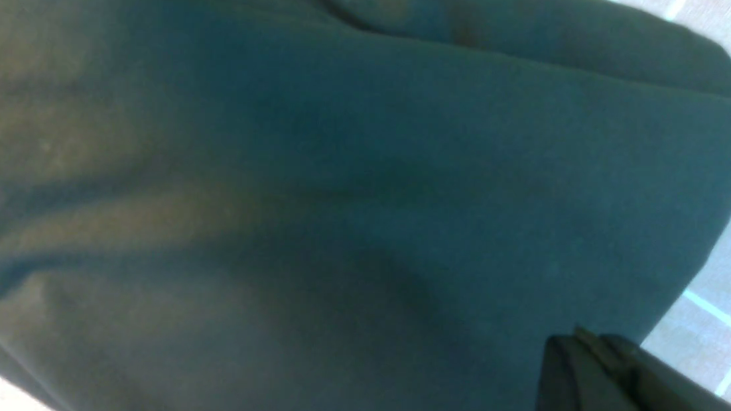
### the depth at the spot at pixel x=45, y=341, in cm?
Looks like 22.2 centimeters.

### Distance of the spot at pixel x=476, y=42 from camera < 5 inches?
No

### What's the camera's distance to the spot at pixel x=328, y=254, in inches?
About 8.7 inches from the camera.

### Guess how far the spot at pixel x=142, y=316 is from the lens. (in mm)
220 millimeters.

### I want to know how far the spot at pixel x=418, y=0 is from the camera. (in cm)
23.3 centimeters from the camera.

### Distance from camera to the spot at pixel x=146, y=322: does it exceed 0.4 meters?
No

